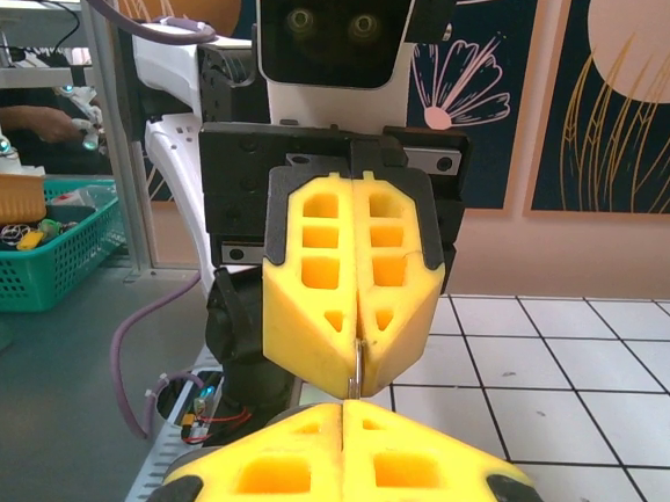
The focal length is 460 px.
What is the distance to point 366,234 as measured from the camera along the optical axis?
132 millimetres

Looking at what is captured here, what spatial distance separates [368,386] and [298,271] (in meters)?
0.034

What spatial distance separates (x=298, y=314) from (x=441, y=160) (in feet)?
0.314

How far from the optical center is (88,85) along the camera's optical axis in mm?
759

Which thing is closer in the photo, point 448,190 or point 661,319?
point 448,190

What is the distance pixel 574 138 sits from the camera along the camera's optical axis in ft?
2.185

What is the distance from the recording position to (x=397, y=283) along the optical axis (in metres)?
0.131

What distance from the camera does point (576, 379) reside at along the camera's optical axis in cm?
51.1

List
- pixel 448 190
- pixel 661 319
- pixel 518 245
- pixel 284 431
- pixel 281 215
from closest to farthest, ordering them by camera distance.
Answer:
pixel 284 431 → pixel 281 215 → pixel 448 190 → pixel 661 319 → pixel 518 245

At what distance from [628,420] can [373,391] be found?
18.36 inches

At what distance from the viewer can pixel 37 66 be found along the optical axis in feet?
2.377

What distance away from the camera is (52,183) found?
85.4cm

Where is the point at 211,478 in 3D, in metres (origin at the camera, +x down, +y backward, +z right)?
(0.032, -0.063, -0.017)

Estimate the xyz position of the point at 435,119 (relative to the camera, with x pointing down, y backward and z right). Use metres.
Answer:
(-0.189, -0.663, 0.145)

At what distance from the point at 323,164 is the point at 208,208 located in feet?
0.157

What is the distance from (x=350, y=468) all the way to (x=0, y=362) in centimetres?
61.6

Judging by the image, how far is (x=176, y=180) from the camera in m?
0.449

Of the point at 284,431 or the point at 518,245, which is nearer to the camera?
the point at 284,431

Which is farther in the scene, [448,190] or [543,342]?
[543,342]

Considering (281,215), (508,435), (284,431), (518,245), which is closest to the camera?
(284,431)

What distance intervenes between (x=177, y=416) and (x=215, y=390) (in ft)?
0.152

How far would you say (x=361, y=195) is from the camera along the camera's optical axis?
0.142 meters

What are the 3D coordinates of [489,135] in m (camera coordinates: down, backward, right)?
(-0.169, -0.669, 0.225)
